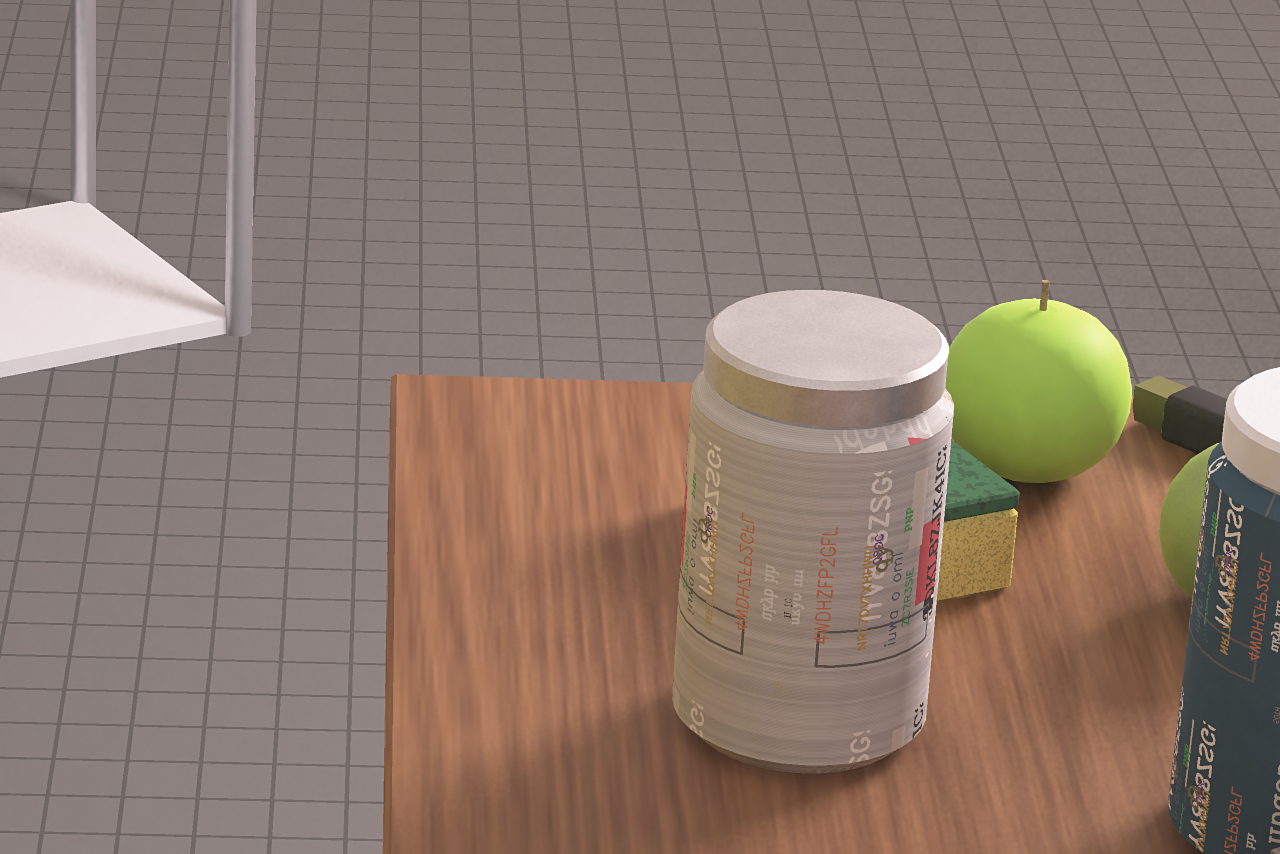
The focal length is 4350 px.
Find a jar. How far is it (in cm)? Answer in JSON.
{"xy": [812, 530], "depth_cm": 122.5}
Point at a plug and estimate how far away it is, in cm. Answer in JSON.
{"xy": [1180, 413], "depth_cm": 148.0}
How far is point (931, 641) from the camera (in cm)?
127.2
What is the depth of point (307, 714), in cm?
259.3
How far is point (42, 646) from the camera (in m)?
2.654
